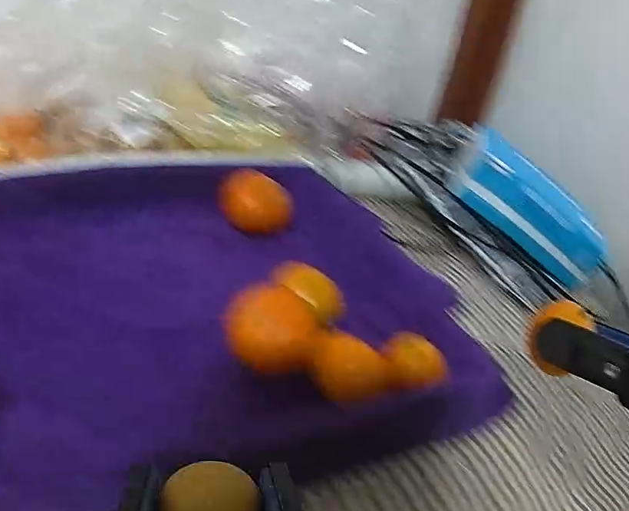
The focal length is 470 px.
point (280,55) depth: 15.2 inches
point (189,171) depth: 12.0 inches
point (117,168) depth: 11.0 inches
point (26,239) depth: 9.5 inches
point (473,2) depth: 23.2 inches
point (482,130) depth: 16.6 inches
